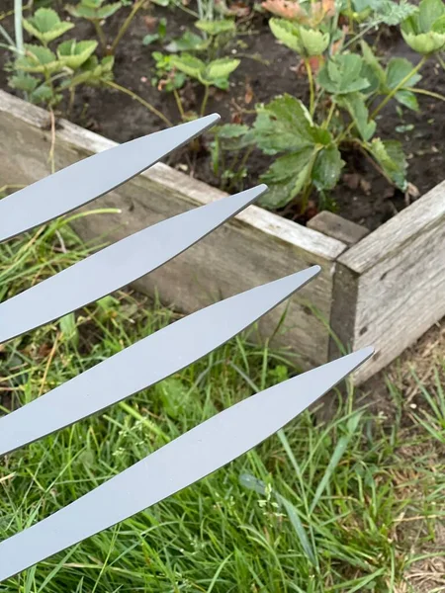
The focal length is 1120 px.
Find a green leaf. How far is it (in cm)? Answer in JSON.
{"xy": [287, 127], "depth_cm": 122.2}
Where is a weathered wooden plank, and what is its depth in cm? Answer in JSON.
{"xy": [338, 227], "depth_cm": 118.9}
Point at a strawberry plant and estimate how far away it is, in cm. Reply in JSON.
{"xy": [55, 61], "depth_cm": 129.4}
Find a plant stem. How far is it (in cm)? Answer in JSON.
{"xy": [139, 101], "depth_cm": 147.6}
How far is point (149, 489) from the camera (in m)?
0.780
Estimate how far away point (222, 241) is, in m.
1.233
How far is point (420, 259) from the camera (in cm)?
121.1
